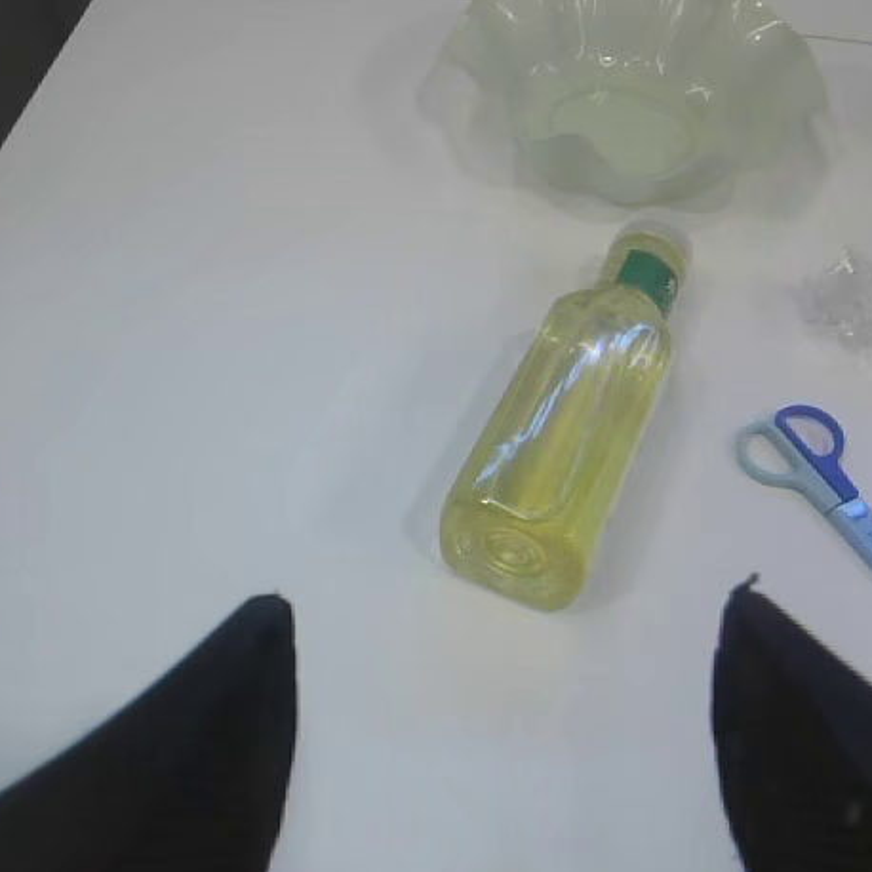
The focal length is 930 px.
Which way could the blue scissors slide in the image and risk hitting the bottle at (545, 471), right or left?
Left
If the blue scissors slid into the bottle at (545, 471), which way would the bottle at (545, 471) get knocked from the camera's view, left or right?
Left
